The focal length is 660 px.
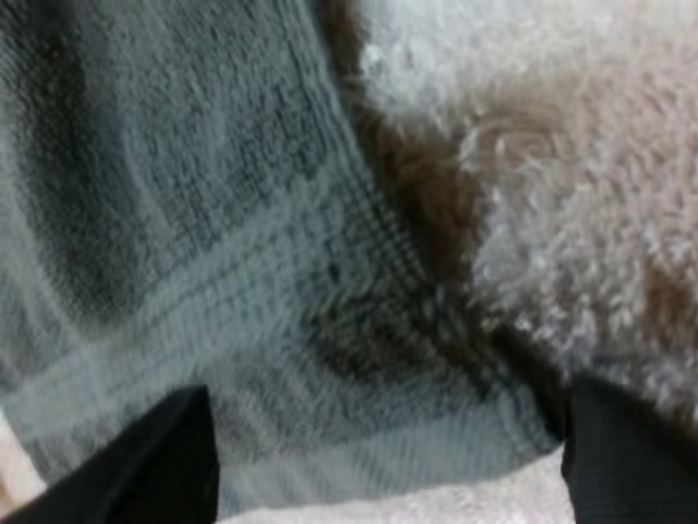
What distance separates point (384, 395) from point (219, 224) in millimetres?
52

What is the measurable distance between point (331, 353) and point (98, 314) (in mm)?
92

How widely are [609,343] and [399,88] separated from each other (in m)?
0.054

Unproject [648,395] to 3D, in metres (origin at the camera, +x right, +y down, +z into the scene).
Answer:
(0.046, 0.020, 0.107)

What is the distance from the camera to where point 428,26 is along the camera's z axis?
4.08 inches

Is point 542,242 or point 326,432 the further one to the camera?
point 326,432

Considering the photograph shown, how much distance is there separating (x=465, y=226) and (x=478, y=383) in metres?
0.029

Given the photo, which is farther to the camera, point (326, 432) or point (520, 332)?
point (326, 432)

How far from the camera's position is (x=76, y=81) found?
0.543 feet

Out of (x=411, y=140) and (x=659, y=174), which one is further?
(x=411, y=140)

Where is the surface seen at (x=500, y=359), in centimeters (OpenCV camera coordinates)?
(2.5, 1.5, 11.6)

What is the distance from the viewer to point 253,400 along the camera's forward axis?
6.26 inches

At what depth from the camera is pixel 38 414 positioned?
0.853 feet

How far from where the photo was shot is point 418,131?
0.369ft

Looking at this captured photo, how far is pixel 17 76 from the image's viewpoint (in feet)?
0.555

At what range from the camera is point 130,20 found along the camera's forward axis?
0.143 metres

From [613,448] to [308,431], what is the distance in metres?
0.080

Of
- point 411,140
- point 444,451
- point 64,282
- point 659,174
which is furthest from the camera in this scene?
point 64,282

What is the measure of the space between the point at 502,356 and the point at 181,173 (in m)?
0.081

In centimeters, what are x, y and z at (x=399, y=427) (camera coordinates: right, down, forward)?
(0.9, 3.2, 13.9)

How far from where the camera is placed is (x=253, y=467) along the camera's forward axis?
17.6cm

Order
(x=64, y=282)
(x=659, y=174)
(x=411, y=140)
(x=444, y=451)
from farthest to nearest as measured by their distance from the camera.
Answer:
(x=64, y=282) > (x=444, y=451) > (x=411, y=140) > (x=659, y=174)

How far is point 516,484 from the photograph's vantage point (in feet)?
0.442
